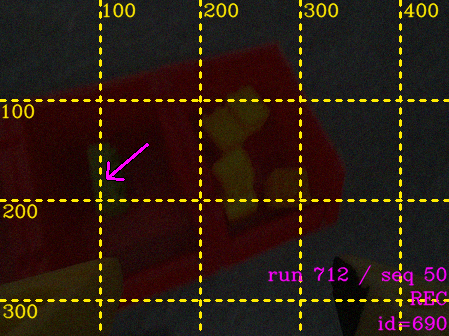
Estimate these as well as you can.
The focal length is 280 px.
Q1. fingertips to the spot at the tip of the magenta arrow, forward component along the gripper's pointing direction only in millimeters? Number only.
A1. 148

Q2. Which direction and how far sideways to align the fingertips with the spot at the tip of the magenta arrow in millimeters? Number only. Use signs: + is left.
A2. 106

